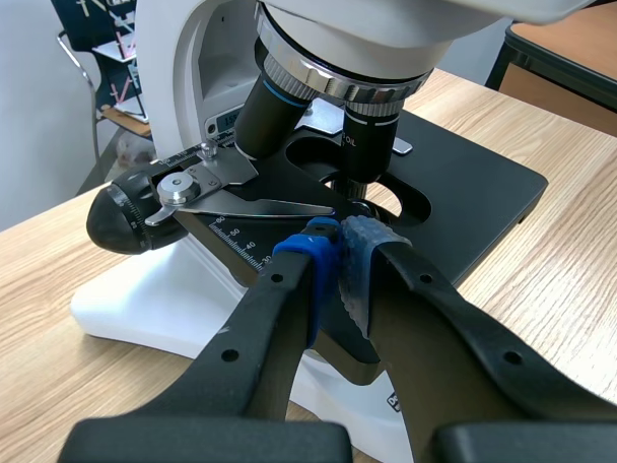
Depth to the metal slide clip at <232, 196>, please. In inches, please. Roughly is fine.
7 inches
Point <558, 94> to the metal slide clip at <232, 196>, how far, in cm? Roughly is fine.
90 centimeters
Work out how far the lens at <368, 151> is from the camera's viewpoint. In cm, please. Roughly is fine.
17 centimeters
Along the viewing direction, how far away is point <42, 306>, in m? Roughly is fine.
0.35 meters
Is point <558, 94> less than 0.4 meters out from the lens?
no
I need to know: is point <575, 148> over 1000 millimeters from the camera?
no
